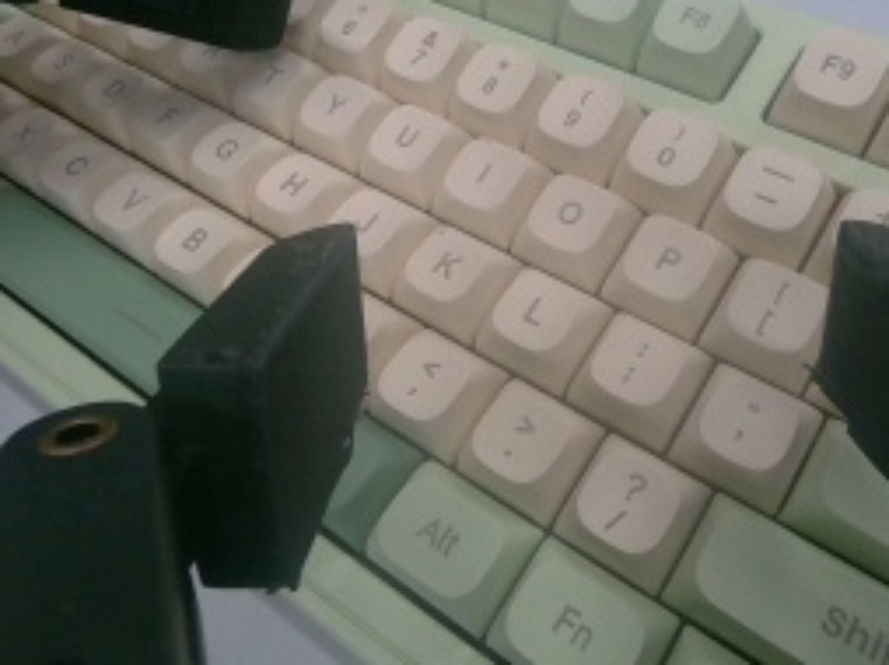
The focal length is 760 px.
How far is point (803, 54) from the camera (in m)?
0.136
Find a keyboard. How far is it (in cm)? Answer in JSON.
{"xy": [596, 138], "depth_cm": 13.8}
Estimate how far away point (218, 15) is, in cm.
14.8
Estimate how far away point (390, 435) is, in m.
0.124
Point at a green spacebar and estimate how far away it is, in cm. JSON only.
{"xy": [92, 292], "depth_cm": 14.4}
